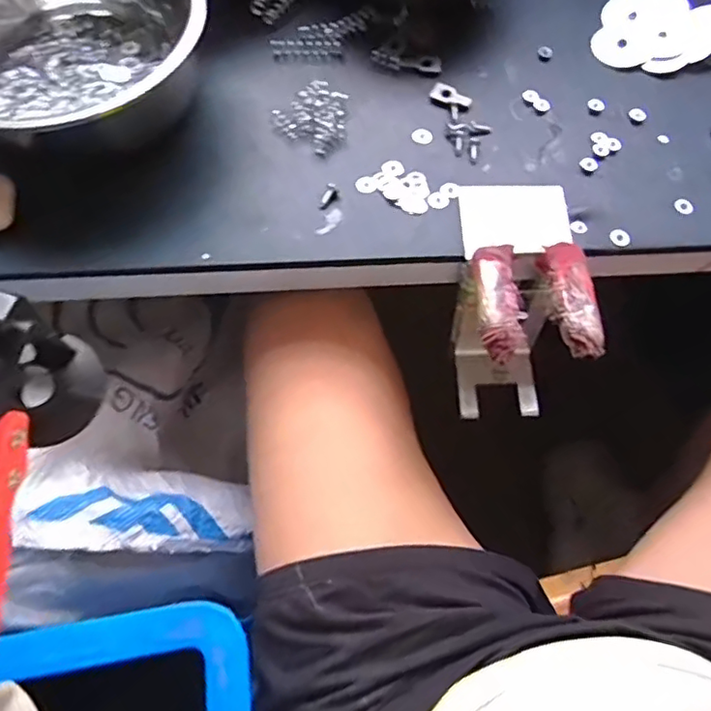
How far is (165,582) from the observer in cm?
56.7

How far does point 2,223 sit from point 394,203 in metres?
0.254

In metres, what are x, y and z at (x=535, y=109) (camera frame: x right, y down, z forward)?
(0.140, -0.192, 0.429)

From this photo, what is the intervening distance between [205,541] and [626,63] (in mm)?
512

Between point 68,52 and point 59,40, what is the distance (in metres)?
0.014

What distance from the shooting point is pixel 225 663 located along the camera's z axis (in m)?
0.390

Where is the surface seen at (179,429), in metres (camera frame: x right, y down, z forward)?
(-0.169, 0.069, 0.613)

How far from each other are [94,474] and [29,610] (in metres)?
0.144

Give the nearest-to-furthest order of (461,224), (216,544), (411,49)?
(461,224) → (411,49) → (216,544)

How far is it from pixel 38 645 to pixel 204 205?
0.292m

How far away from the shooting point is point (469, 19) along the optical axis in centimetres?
46.2

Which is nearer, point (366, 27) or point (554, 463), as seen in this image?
point (366, 27)

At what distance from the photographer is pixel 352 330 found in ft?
1.497

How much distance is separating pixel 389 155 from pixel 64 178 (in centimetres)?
23.0

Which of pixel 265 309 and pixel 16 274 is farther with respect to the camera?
pixel 265 309

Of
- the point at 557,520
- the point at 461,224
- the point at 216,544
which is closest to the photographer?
the point at 461,224

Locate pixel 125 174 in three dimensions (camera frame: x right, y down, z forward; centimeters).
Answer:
(-16.6, -13.4, 44.0)

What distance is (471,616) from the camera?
41.5 centimetres

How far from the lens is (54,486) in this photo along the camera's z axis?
455 millimetres

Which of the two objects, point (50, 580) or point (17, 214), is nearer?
point (17, 214)

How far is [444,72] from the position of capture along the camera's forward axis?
1.465 ft

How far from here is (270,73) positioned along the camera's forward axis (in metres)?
0.452

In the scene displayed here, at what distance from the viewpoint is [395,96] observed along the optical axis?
0.443 m
